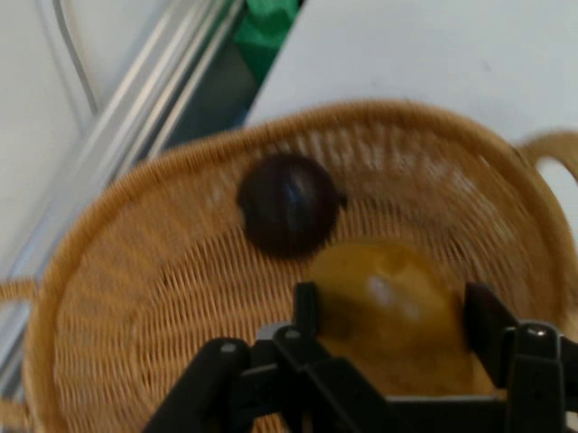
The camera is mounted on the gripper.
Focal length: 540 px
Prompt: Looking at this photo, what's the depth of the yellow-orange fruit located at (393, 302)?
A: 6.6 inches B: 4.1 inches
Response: A

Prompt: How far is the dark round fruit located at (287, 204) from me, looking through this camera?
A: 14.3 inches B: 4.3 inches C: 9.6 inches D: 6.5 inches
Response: A

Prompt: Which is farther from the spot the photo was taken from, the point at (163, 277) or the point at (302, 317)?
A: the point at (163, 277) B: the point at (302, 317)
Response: A

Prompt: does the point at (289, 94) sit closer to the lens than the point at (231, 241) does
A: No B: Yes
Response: A

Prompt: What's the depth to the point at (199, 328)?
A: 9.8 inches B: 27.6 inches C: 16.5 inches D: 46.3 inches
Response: C

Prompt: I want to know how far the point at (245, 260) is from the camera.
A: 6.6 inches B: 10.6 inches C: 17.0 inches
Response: C

